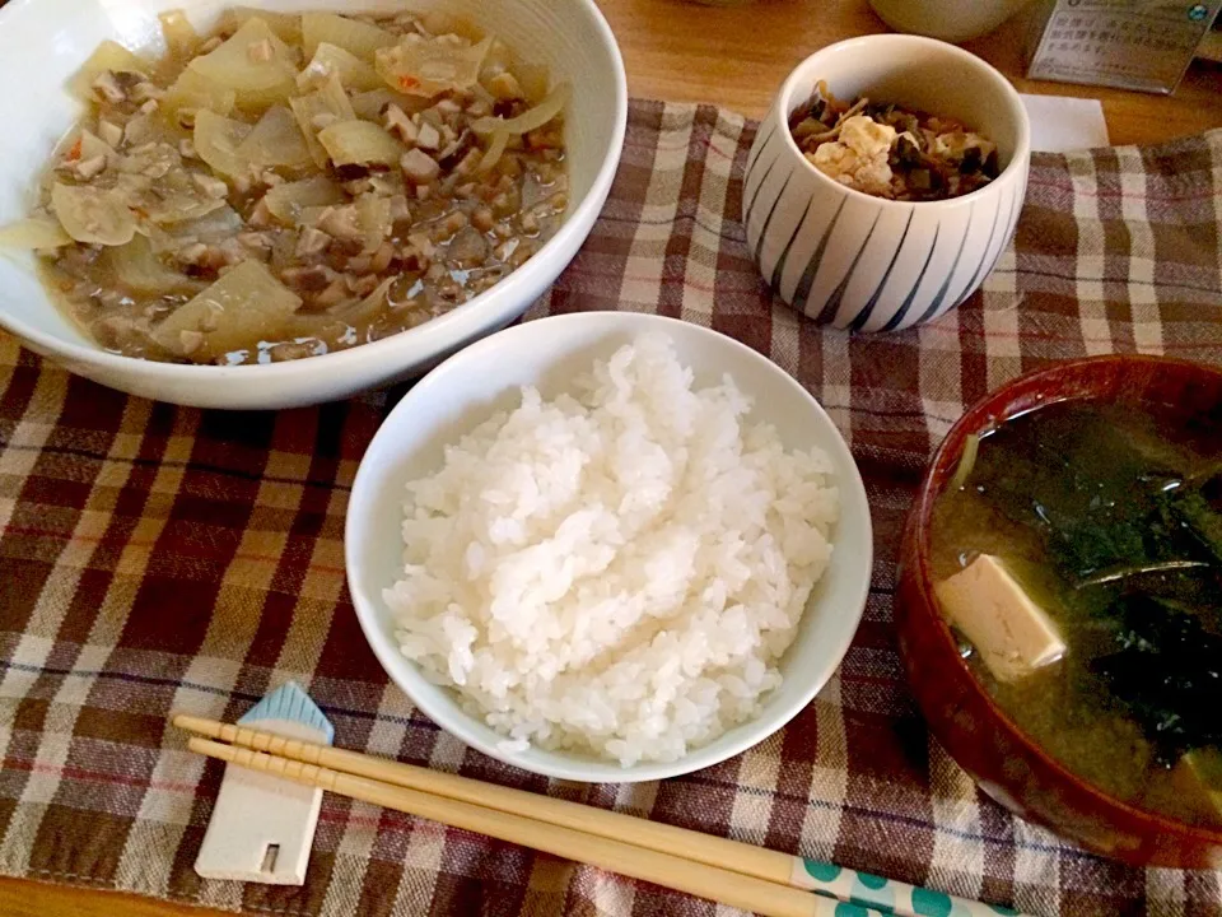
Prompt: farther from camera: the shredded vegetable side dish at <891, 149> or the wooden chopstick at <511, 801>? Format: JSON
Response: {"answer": "shredded vegetable side dish"}

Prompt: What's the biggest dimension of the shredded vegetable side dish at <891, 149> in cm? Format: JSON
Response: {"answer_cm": 5.8}

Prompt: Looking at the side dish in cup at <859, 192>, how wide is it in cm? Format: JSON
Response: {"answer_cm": 8.4}

